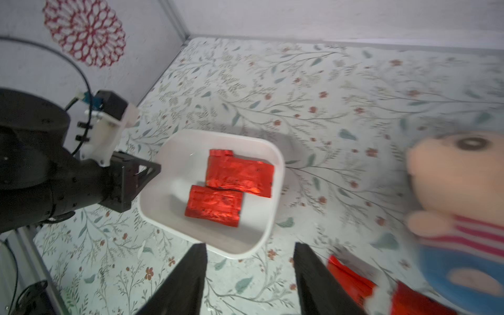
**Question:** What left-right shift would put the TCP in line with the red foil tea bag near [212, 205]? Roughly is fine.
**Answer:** 68 mm left

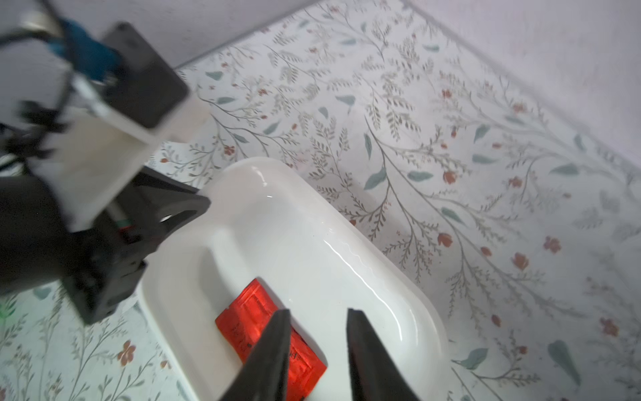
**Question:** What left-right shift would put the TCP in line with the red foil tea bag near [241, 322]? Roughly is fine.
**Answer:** 77 mm left

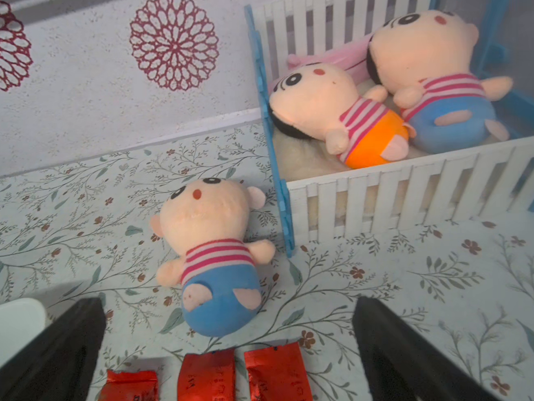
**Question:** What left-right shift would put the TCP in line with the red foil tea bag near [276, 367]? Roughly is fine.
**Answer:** 44 mm right

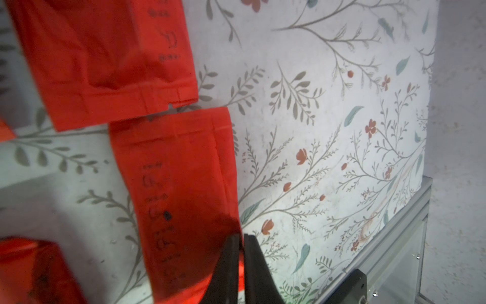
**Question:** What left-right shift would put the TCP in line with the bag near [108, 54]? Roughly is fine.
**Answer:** 48 mm left

